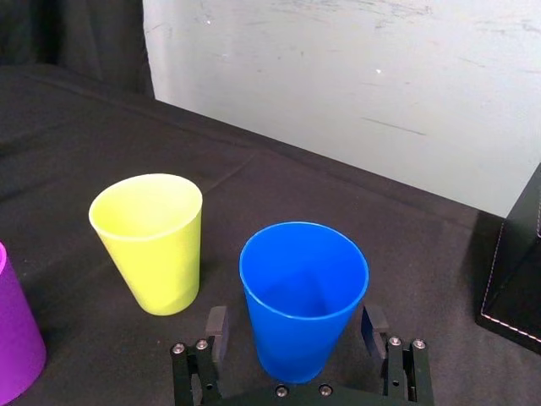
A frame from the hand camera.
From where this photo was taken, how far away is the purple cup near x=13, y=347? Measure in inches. About 6.6 in
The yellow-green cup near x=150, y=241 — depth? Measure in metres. About 0.174 m
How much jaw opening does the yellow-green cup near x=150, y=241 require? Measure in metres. About 0.055 m
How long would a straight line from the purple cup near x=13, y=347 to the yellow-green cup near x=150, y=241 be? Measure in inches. About 3.4 in
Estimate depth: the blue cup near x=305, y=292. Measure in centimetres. About 21.2 cm
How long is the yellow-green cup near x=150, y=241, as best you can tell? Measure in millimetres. About 92 mm
